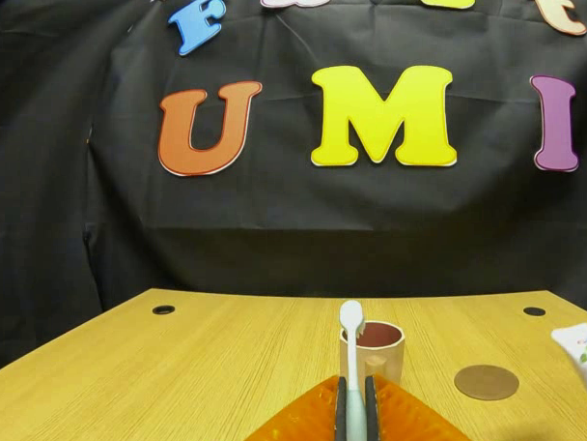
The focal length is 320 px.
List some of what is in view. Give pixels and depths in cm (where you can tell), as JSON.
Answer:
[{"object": "toothbrush", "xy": [350, 352]}, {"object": "desktop", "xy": [128, 391], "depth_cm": 30.3}]

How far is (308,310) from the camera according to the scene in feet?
2.023

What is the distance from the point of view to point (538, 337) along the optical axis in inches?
13.88

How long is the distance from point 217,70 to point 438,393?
95.1 cm

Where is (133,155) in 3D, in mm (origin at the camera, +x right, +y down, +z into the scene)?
(-456, -216, 773)

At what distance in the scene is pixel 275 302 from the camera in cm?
67.2

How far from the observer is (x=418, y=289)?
2.158ft

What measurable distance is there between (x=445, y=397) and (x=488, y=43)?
94.5 cm

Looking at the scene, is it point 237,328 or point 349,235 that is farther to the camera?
point 349,235

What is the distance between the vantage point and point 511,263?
1.978 ft

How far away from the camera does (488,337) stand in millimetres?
391

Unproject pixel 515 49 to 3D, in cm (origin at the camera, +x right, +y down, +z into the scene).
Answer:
(55.9, -57.3, 56.5)

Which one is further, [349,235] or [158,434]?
[349,235]

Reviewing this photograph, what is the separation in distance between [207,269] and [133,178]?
0.353 m

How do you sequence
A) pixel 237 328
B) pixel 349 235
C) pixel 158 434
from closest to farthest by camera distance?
pixel 158 434, pixel 237 328, pixel 349 235

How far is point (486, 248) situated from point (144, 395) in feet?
2.438

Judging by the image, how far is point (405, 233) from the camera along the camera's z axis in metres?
0.648

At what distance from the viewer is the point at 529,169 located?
571 mm
